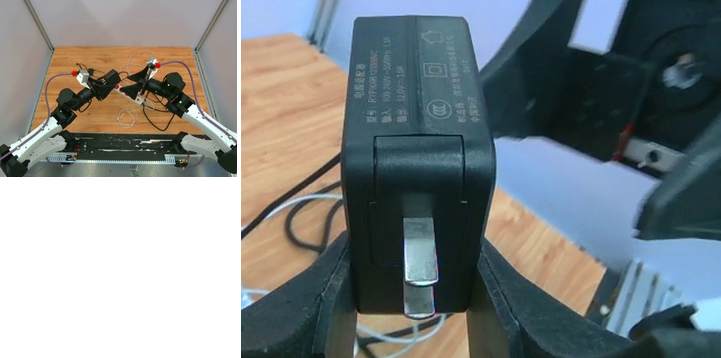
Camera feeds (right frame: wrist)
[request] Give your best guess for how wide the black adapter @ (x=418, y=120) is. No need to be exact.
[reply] approximately 3 centimetres
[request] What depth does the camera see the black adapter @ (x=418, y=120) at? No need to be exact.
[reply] approximately 10 centimetres
